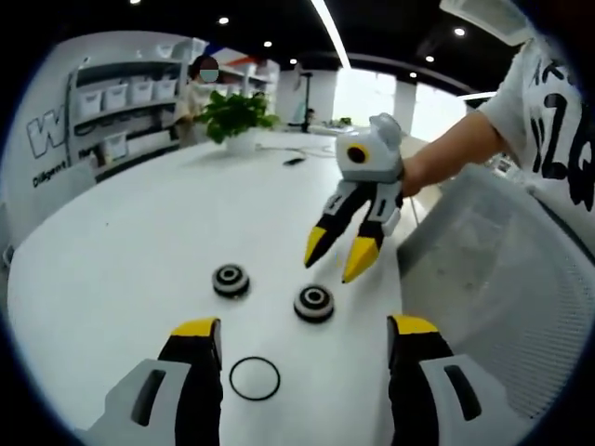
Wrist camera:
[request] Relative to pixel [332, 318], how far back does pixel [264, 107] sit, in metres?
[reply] 0.532
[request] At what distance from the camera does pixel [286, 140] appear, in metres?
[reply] 1.253
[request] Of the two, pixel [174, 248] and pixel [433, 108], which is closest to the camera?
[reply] pixel [174, 248]
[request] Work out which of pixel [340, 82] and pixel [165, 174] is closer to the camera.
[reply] pixel [165, 174]
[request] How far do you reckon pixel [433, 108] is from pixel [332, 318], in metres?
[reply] 5.904
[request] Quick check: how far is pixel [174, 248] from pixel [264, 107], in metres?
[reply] 0.719
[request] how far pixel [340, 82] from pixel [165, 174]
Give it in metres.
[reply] 5.206
